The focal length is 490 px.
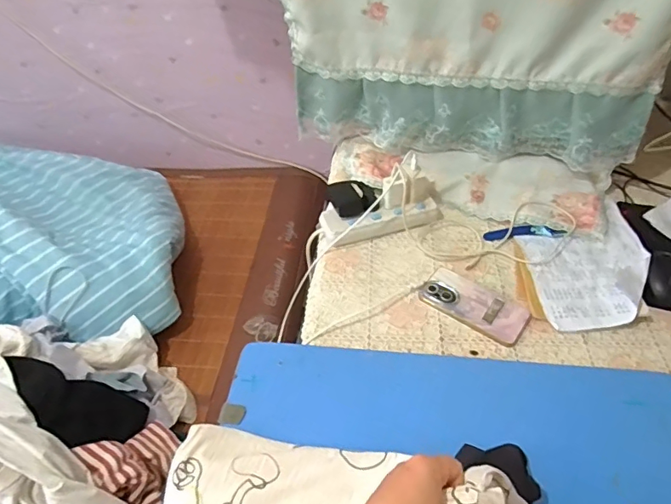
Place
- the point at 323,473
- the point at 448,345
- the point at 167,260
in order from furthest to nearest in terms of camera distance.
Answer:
the point at 167,260, the point at 448,345, the point at 323,473

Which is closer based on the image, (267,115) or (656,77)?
(656,77)

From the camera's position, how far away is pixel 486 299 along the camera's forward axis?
76.2 cm

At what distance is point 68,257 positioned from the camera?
3.491 feet

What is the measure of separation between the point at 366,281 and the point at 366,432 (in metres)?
0.254

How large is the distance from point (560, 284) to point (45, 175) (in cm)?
120.5

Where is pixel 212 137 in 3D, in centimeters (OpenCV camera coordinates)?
(-36.1, -33.8, 149.2)

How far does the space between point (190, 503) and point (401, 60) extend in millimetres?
757

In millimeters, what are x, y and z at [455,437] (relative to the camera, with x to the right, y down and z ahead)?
(156, 240, 630)

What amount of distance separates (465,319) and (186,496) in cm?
44.5

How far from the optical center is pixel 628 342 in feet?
2.336

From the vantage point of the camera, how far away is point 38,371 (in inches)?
34.95

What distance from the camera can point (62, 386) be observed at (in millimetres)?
866

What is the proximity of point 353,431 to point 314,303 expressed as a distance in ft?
0.721

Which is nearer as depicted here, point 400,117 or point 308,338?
point 308,338

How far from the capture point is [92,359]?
3.285ft

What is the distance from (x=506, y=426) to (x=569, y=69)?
584mm

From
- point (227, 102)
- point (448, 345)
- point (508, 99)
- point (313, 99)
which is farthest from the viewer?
point (227, 102)

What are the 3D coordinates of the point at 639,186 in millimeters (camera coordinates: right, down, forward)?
(620, -132, 960)

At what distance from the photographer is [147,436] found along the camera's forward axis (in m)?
0.922

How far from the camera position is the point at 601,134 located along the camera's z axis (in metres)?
0.841

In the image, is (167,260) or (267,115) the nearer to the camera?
(167,260)

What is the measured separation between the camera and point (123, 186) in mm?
1293
